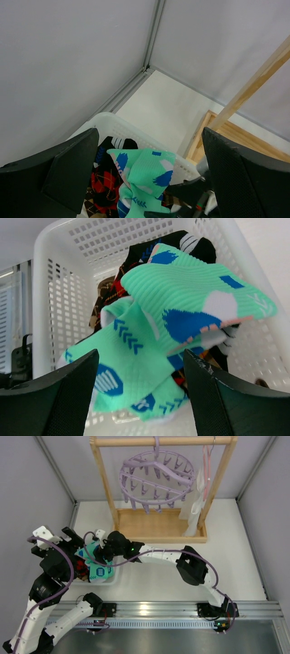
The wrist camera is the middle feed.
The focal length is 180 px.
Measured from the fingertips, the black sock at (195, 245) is 0.180 m away.
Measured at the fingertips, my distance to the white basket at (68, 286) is 0.212 m.
